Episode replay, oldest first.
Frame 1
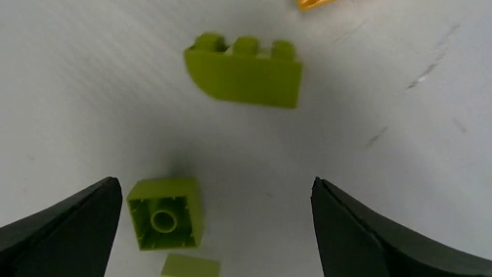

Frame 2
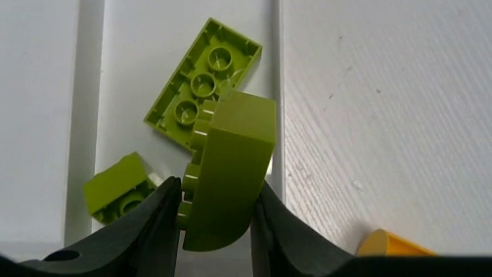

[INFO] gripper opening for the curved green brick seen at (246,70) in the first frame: 2.7 centimetres
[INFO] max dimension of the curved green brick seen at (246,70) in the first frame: 4.6 centimetres
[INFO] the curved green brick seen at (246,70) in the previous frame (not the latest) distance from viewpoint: 15.2 centimetres
